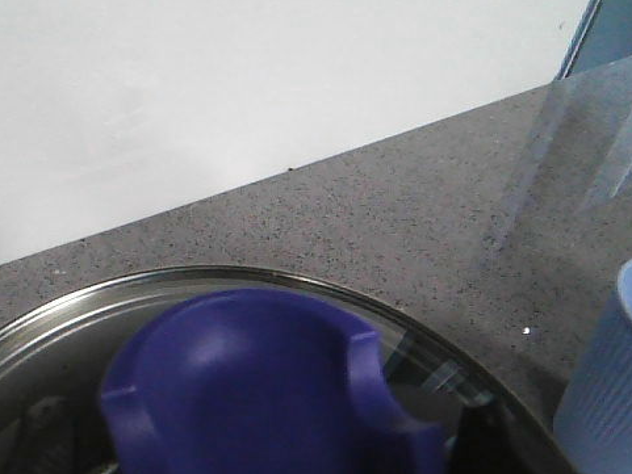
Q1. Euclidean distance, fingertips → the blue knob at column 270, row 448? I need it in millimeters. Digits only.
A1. 5

